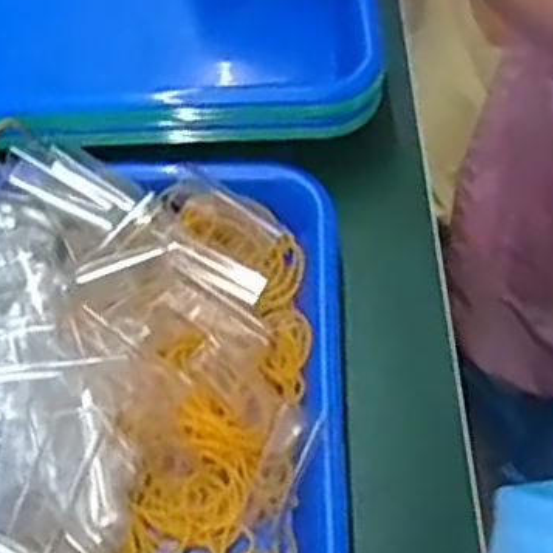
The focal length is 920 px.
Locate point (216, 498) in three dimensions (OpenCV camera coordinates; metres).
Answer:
(-0.024, 0.089, 0.370)

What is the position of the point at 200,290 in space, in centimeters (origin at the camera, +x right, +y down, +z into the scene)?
(-3.3, 0.6, 40.1)

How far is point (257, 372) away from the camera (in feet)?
1.298

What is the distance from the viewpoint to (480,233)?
0.739 metres

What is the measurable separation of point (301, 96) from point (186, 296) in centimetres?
11.6

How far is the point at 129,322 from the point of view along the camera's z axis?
384 mm

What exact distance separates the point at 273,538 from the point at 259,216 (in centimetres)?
14.7

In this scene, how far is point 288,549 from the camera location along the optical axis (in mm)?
364

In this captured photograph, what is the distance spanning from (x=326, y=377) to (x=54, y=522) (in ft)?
0.408

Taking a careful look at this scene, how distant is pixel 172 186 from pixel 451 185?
365mm

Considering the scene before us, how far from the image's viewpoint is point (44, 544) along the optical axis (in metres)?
0.324

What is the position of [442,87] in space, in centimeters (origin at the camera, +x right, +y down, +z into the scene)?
(13.0, -14.9, 73.0)

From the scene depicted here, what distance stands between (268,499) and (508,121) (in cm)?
38.3

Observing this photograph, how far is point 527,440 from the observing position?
1059 mm

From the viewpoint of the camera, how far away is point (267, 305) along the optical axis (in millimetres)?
416

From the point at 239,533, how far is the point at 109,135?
0.192 m

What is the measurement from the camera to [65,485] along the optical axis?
0.333m

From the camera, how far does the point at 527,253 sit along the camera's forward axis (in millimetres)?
752
